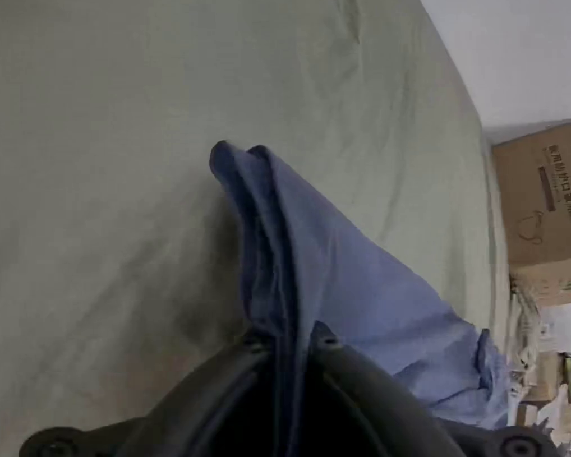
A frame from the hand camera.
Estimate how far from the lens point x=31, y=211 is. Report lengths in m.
The depth is 0.087 metres.
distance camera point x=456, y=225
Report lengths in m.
0.446 metres from the camera.
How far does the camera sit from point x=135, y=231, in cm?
Looks like 11.6 centimetres.
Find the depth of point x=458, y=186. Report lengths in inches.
That's 19.8 inches.
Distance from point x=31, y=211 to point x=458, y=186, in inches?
My estimate is 22.6 inches.
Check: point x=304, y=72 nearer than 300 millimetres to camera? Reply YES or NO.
YES
